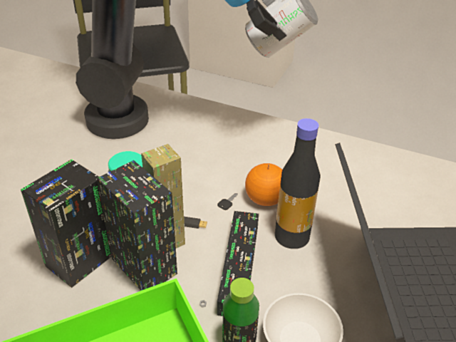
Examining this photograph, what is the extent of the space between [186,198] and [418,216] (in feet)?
1.370

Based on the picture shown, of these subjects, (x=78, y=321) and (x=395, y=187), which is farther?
(x=395, y=187)

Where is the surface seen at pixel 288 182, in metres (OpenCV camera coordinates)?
(0.091, 0.018, 0.784)

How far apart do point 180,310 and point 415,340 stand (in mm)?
331

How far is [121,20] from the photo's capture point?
0.947 meters

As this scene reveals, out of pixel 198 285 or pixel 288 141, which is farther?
pixel 288 141

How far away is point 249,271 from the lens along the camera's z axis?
78.6cm

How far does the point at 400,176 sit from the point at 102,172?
57.8 cm

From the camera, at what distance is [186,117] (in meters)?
1.156

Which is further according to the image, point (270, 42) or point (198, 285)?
point (270, 42)

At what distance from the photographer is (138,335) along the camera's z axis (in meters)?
0.736

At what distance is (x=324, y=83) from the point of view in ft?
9.634

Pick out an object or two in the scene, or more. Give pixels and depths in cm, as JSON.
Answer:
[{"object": "key", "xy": [226, 202], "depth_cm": 94.6}, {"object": "can", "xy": [289, 19], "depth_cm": 87.8}]

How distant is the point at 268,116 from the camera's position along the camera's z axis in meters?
1.164

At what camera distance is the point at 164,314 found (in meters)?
0.763

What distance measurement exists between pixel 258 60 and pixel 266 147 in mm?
1829

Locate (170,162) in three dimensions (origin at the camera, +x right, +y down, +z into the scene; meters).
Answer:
(-0.082, -0.013, 0.744)

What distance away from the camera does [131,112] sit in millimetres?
1103
